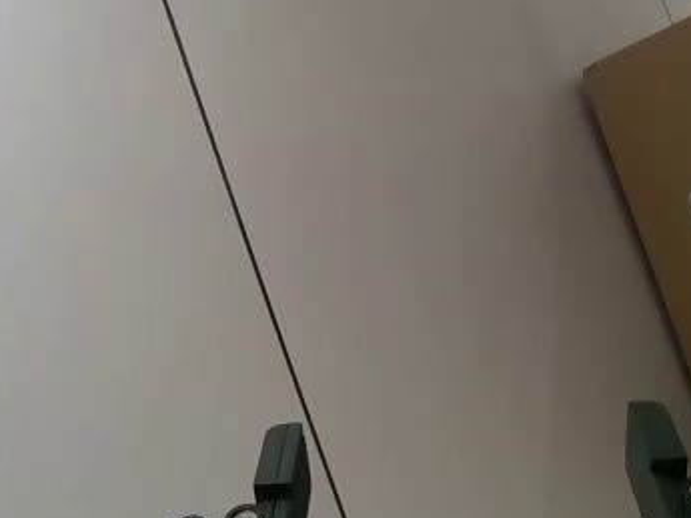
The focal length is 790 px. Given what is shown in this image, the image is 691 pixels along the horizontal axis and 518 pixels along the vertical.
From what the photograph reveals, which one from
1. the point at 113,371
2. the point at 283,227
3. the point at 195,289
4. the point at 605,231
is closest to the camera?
the point at 113,371

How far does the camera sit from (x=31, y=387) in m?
0.48

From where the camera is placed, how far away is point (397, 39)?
0.77m

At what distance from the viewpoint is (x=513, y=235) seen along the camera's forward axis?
0.83 m

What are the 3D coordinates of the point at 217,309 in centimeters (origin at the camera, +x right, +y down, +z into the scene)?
(-8.9, 3.4, 57.8)

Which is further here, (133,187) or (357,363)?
(357,363)

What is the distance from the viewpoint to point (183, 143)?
58.6 centimetres

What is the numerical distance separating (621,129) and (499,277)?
1.054ft

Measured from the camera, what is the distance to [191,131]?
0.59 meters

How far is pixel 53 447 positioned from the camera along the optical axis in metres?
0.48

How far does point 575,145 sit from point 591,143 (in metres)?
0.04

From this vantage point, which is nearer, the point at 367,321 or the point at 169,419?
the point at 169,419

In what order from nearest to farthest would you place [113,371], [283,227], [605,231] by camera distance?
[113,371]
[283,227]
[605,231]

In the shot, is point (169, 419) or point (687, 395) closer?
point (169, 419)

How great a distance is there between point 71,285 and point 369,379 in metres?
0.25

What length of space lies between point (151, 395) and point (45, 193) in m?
0.14

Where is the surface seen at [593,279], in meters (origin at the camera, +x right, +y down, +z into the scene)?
(0.291, 0.024, 0.907)

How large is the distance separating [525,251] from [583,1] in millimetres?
436

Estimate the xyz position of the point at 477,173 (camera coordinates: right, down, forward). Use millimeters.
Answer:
(137, -89, 806)

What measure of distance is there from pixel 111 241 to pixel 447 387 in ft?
1.06

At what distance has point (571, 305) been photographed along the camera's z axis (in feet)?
2.85

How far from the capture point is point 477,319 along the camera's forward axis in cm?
75.9

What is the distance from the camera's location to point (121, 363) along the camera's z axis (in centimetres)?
52.1
